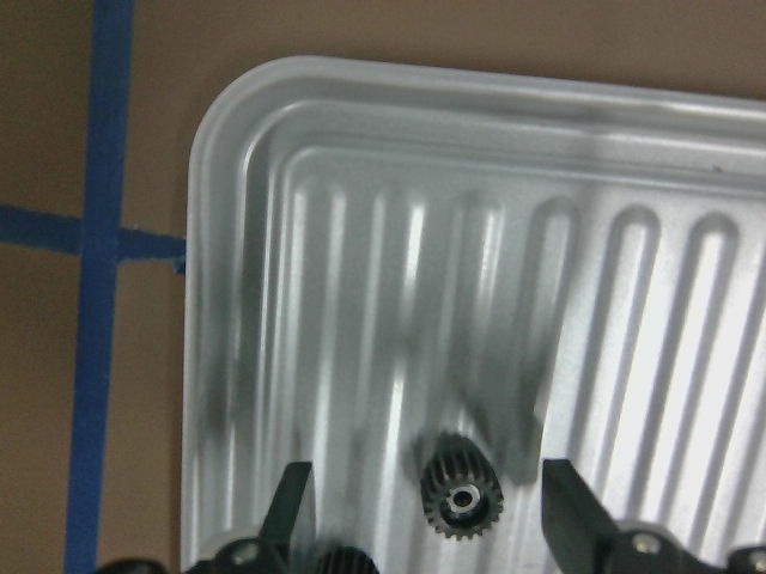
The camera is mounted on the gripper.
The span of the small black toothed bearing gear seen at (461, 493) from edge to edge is 2.0 cm.
